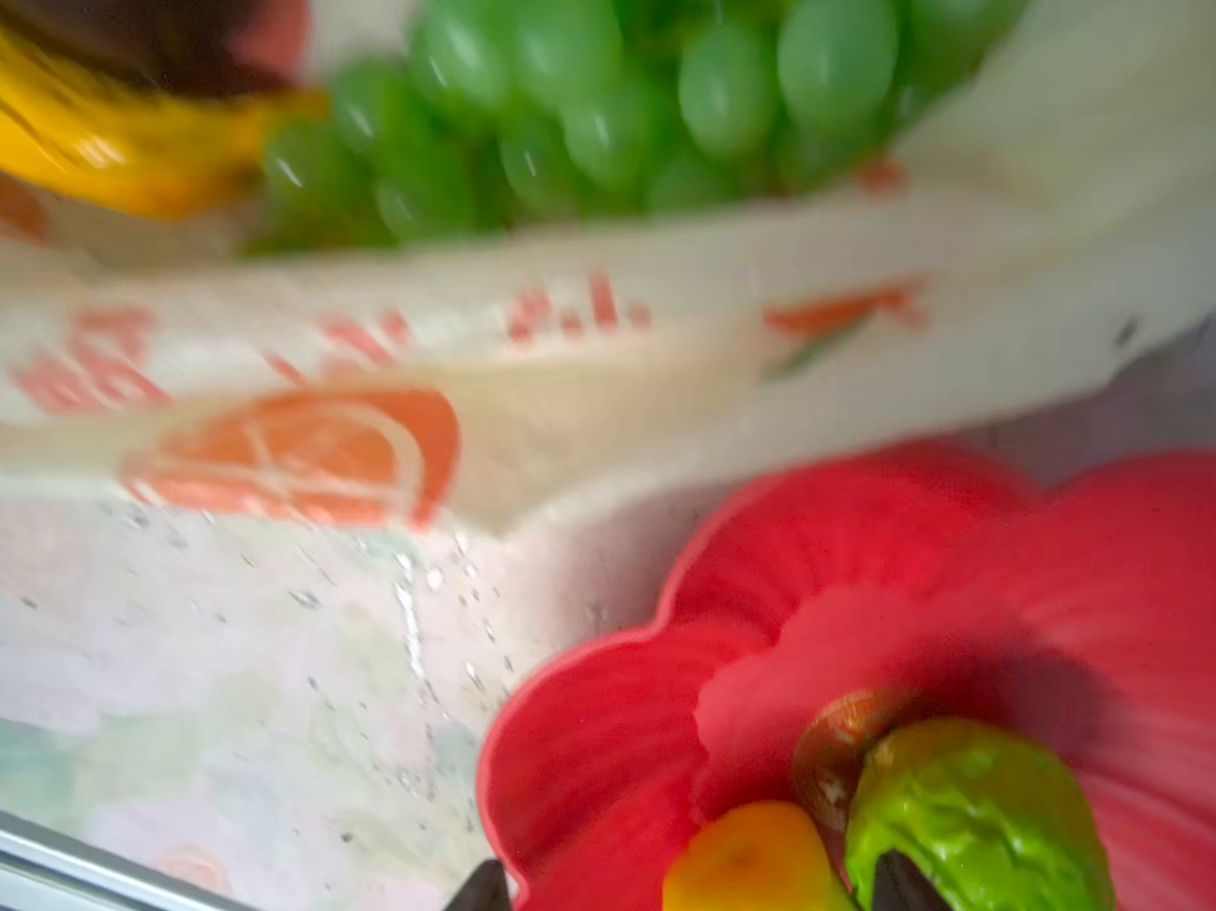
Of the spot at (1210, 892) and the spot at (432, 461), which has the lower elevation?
the spot at (1210, 892)

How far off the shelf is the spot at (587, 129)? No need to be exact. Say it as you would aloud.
five centimetres

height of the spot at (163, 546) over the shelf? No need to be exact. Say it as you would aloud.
zero centimetres

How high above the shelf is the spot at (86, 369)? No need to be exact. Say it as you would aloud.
seven centimetres

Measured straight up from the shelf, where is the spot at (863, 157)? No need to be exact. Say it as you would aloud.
five centimetres

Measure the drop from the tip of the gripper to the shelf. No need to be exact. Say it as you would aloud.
eleven centimetres

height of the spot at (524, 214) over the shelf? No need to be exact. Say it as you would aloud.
four centimetres

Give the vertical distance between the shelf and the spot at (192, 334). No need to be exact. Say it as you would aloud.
seven centimetres

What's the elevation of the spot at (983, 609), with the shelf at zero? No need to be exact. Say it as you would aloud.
zero centimetres

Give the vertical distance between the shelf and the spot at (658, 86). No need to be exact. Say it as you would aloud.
five centimetres

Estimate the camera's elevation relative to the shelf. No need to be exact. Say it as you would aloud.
eighteen centimetres

